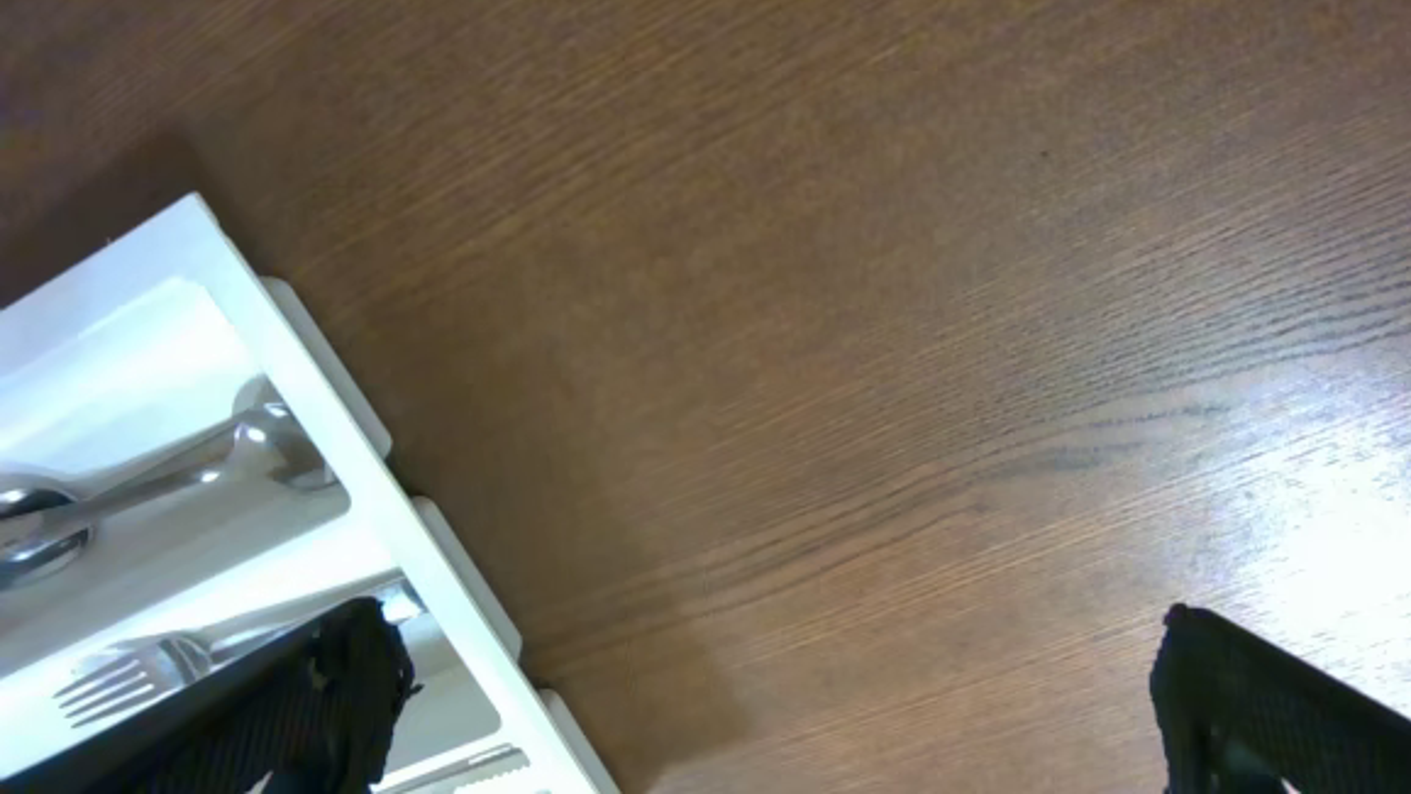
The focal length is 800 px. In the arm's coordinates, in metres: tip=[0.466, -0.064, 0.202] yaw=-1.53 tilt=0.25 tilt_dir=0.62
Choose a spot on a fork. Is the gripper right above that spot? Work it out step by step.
Fork: pixel (155, 663)
Where the gripper would land: (854, 322)
Gap right in the picture ≈ -0.335 m
Gap up in the picture ≈ -0.178 m
Picture right, in the arm's axes = (cos(yaw), sin(yaw)) = (cos(-1.53), sin(-1.53)) = (0.041, -0.999)
Picture up, in the arm's axes = (-sin(yaw), cos(yaw)) = (0.999, 0.041)
Move = gap right * picture right + gap up * picture up = -0.335 * (0.041, -0.999) + (-0.178) * (0.999, 0.041) = (-0.192, 0.327) m
Goal = tip + move = (0.466, -0.064) + (-0.192, 0.327) = (0.274, 0.263) m
Distance to move = sqrt((-0.192)^2 + 0.327^2) = 0.379 m
Lined up (within 0.02 m)? 0.379 >= 0.02, so no
